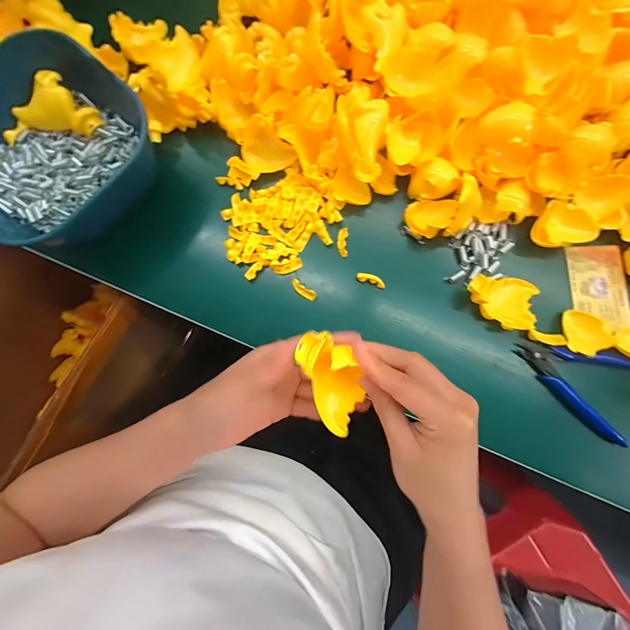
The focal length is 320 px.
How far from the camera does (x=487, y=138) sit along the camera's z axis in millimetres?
296

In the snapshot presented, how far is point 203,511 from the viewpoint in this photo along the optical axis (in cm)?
27.3

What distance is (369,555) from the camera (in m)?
0.335

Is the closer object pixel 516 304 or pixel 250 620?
pixel 250 620

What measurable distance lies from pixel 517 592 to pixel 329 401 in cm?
51.3

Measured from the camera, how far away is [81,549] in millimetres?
194

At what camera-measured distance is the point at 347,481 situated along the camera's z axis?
1.231ft

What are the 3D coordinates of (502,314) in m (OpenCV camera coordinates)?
(0.181, 0.000, 0.309)

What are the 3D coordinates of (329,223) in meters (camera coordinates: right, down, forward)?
(0.015, -0.097, 0.343)

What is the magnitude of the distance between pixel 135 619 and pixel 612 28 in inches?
21.30

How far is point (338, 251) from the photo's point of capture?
333 mm

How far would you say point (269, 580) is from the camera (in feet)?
0.762

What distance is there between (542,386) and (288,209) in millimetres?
307

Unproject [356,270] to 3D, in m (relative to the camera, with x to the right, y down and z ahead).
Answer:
(0.044, -0.046, 0.334)

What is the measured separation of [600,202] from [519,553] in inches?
21.12

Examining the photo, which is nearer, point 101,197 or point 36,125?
point 101,197

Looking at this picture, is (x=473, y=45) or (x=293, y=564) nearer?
(x=293, y=564)

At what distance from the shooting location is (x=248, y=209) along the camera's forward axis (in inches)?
13.31

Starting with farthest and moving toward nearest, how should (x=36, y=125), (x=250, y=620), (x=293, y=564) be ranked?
(x=36, y=125) > (x=293, y=564) > (x=250, y=620)

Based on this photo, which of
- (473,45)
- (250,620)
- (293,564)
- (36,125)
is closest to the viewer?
(250,620)

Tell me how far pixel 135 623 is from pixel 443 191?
1.261 ft

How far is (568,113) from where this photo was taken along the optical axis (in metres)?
0.281

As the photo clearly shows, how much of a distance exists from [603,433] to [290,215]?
1.207ft
